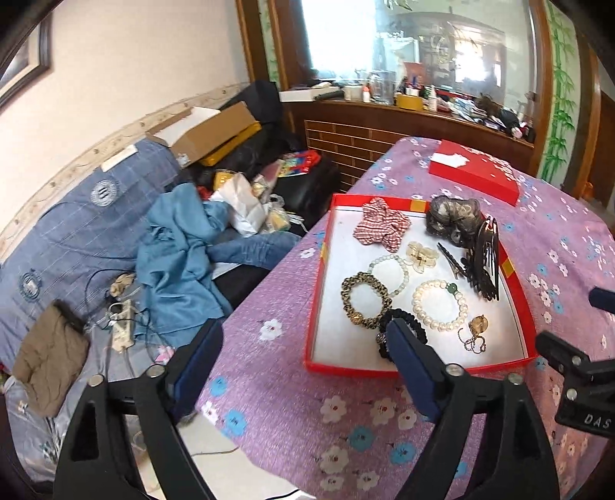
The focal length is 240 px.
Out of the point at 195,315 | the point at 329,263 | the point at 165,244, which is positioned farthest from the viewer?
the point at 165,244

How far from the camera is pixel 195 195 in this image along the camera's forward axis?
0.793 meters

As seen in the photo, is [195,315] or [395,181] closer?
[395,181]

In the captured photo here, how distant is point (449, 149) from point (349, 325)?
57.6 cm

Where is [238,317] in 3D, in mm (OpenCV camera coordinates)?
(-79, 70, 264)

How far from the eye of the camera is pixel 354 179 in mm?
1117

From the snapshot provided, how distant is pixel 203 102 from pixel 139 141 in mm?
505

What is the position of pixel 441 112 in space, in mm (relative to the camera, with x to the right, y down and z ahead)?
(538, -578, 695)

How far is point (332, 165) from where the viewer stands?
107.5cm

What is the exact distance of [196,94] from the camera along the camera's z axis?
1.072 m

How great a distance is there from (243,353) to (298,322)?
6.8cm

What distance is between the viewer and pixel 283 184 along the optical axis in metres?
1.021

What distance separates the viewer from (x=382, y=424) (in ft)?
0.530

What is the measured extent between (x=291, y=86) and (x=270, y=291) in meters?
1.204

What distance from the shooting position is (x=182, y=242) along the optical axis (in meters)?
0.737

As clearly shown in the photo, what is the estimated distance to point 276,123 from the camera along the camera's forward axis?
1.139 meters

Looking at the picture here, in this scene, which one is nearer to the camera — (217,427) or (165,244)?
(217,427)

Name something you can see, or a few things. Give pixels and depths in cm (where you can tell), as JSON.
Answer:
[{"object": "clear clip", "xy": [421, 255]}, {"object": "black scrunchie", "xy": [413, 321]}, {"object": "leopard scrunchie", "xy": [365, 298], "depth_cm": 25.6}, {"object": "red box lid", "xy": [474, 173], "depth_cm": 40.8}, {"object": "pearl bracelet", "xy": [440, 305]}, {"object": "pale bead bracelet", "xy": [388, 271]}]
